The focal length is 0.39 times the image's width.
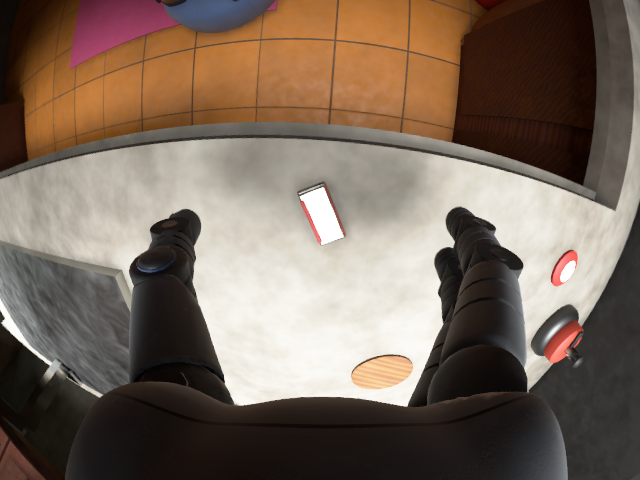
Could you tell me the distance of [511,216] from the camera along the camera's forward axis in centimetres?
23.6

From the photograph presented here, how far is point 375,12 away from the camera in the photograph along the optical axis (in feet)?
2.427

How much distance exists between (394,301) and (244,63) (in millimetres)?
1100

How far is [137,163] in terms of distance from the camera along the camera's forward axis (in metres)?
0.216

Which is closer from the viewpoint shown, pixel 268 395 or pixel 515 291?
pixel 515 291

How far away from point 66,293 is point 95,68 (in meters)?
1.440

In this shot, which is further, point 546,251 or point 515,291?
point 546,251

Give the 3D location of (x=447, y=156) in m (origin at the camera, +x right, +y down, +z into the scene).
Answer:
(0.130, -0.085, 0.221)

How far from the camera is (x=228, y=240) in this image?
0.843 feet

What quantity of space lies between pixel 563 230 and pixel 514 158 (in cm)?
47.7

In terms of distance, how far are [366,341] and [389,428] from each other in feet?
1.068

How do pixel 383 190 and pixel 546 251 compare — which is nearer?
pixel 383 190

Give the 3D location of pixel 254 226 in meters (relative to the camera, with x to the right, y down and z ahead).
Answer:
(-0.067, -0.014, 0.249)

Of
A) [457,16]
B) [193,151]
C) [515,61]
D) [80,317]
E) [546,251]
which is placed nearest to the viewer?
[193,151]

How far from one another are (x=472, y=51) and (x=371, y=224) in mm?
1059

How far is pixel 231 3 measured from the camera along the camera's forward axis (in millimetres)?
589

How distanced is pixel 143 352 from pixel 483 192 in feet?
0.966

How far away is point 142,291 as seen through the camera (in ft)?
0.230

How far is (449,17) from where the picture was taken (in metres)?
0.710

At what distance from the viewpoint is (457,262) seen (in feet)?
0.455

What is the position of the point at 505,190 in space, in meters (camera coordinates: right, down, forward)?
(0.208, -0.056, 0.222)

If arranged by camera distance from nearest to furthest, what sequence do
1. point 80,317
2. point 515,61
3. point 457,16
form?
point 80,317 → point 515,61 → point 457,16

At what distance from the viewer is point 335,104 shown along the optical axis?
94.9cm
